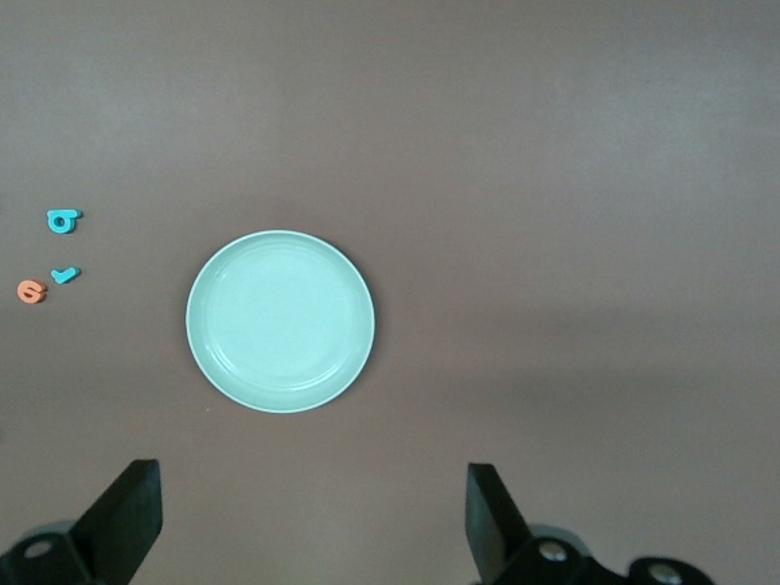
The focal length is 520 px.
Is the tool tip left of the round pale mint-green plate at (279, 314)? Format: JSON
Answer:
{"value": false}
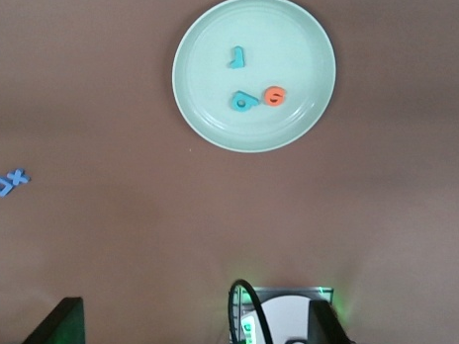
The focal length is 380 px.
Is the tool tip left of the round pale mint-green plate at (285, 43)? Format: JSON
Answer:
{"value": true}
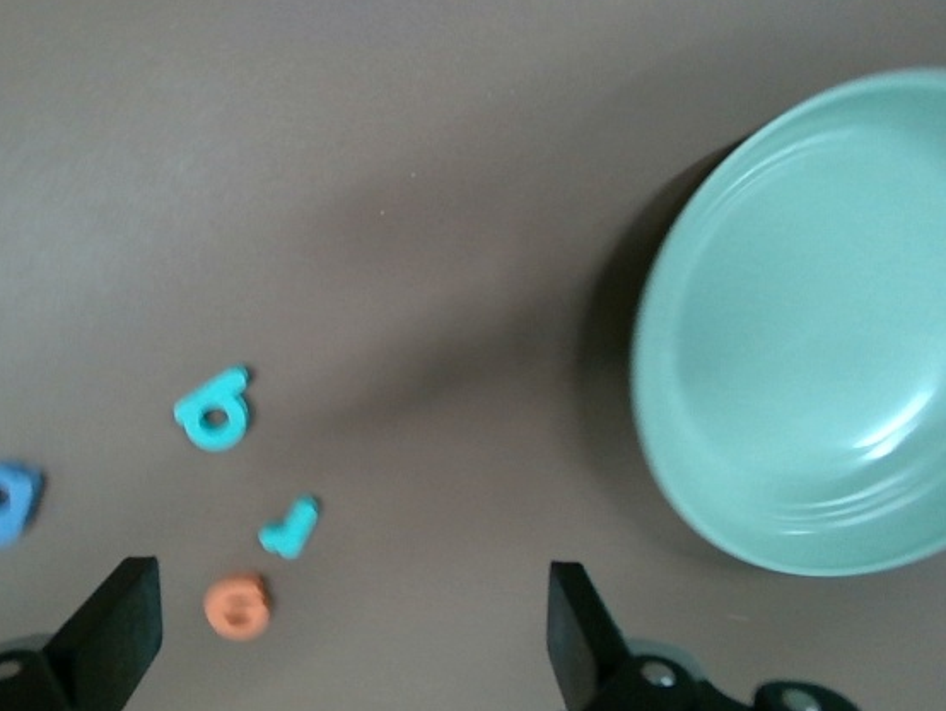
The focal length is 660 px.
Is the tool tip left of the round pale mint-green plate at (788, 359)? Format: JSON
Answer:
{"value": true}
